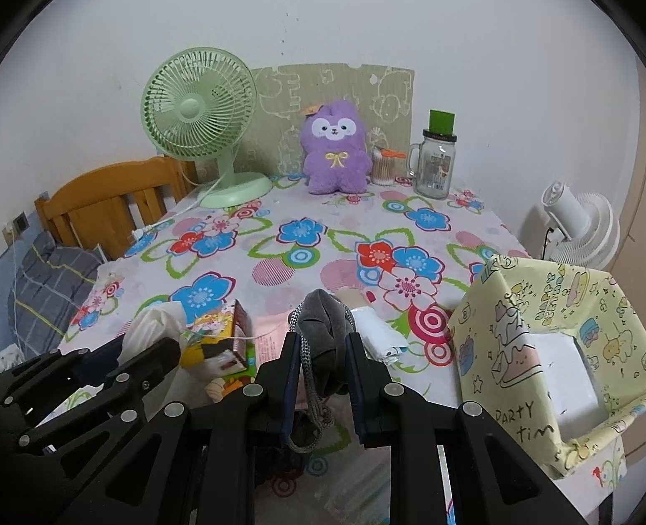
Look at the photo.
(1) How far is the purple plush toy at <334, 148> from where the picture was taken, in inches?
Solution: 18.4 in, roughly.
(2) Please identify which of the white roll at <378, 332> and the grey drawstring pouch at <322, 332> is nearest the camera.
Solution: The grey drawstring pouch, it seems.
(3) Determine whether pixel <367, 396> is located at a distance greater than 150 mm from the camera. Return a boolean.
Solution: false
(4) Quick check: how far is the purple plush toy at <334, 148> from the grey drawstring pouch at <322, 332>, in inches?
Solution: The distance is about 17.1 in.
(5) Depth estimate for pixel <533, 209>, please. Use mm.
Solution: It's roughly 616 mm from the lens.
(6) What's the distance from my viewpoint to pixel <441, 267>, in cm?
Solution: Depth: 31.1 cm.
